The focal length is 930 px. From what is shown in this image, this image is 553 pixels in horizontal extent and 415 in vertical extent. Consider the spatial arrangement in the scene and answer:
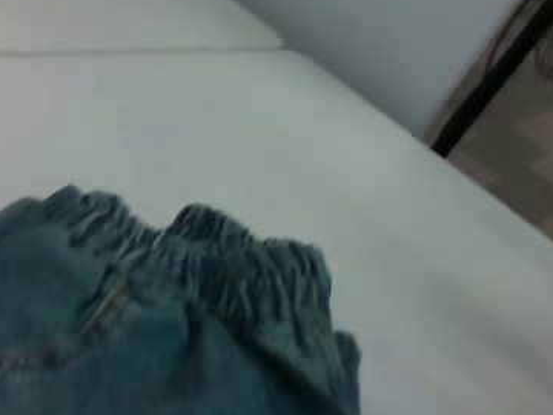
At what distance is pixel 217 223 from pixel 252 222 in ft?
0.305

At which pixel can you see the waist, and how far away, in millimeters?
(198, 265), 436 millimeters

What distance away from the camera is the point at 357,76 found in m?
0.942

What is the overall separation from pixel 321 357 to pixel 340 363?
0.62 inches

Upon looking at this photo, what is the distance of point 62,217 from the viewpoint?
0.419 meters

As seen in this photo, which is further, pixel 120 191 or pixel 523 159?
pixel 523 159

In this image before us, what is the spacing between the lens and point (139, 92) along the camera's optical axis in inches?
24.70

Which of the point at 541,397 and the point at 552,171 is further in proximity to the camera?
the point at 552,171

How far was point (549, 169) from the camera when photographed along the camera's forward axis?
361.4cm

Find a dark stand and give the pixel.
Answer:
(521,59)

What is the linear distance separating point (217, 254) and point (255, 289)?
2.9cm

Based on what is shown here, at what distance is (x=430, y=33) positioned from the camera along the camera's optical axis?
35.54 inches

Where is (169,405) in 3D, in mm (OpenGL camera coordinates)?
(-41, -76, -356)

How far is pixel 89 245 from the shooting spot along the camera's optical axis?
0.412 metres

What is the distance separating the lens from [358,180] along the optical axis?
28.05 inches

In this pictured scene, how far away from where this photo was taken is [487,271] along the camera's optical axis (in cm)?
70.2

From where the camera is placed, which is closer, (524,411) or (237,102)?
(524,411)

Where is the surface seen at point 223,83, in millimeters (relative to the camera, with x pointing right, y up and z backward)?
(-41, 97, -730)

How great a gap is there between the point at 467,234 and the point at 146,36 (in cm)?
29.4
